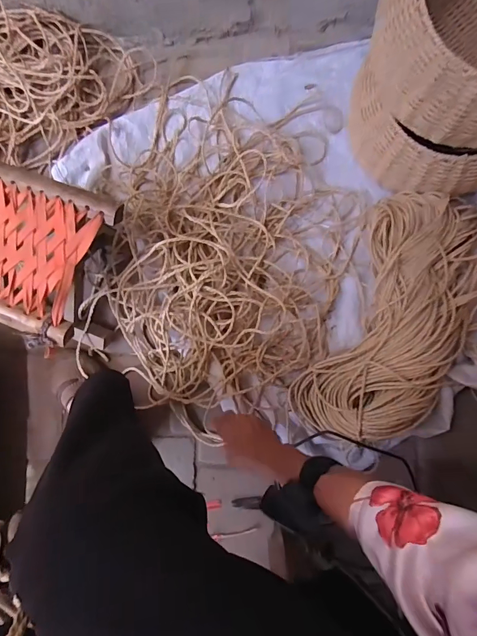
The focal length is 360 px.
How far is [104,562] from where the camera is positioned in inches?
9.89

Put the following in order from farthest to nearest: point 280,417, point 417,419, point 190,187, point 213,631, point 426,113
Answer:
point 190,187, point 280,417, point 417,419, point 426,113, point 213,631

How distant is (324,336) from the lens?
2.281ft

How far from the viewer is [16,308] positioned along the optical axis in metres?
0.521

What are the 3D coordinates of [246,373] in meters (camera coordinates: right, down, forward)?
(0.015, 0.100, 0.656)

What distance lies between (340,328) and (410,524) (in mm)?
433

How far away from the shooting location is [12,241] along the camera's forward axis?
538mm

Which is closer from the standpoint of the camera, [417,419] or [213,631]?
[213,631]

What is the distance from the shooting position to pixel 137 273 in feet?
2.104

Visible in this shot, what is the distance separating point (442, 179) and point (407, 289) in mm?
197

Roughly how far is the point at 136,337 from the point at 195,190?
1.017ft

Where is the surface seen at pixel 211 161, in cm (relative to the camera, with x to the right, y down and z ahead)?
(-5.5, -31.3, 72.8)

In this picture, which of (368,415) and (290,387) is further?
(290,387)

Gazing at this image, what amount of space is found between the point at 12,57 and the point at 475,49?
84.0 cm

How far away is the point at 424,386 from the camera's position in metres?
0.598

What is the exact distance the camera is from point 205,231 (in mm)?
672

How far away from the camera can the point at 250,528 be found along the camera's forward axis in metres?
0.655

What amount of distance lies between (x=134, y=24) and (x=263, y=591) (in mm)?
925

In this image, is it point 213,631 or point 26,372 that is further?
point 26,372

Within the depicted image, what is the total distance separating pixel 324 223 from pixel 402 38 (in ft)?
0.965

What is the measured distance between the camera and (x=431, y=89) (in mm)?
501

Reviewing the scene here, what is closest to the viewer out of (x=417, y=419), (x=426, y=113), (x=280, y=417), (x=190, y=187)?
(x=426, y=113)

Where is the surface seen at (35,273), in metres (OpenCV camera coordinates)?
(-0.300, -0.066, 0.529)
